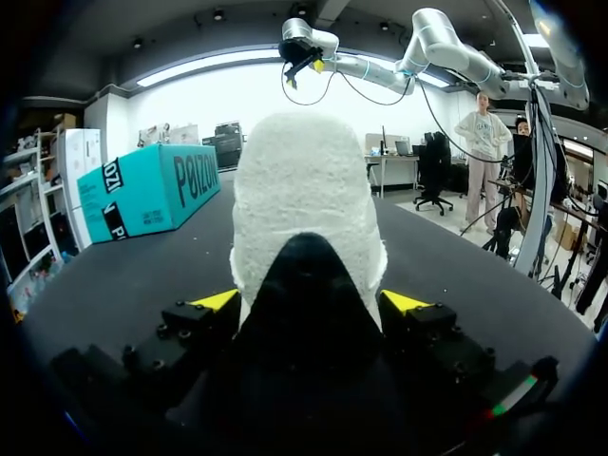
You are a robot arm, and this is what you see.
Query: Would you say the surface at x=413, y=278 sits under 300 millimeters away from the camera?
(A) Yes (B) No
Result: A
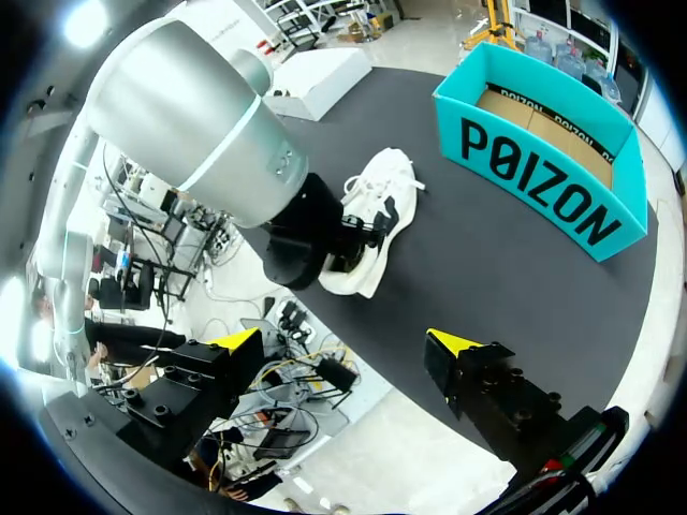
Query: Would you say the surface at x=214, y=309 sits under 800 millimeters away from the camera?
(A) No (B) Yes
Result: A
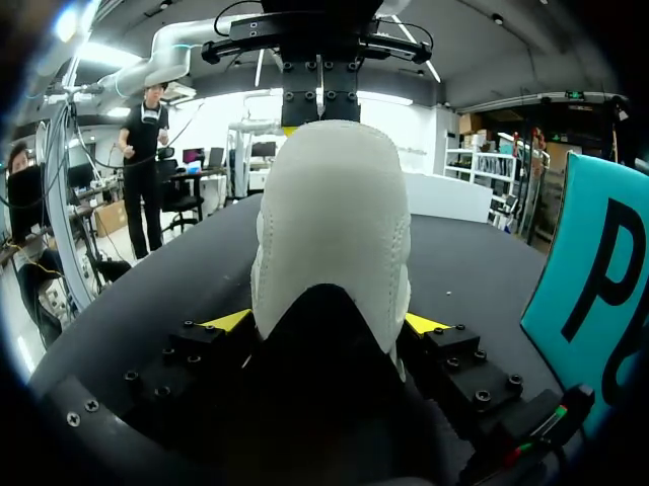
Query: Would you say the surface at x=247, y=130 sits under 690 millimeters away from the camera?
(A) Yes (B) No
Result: B
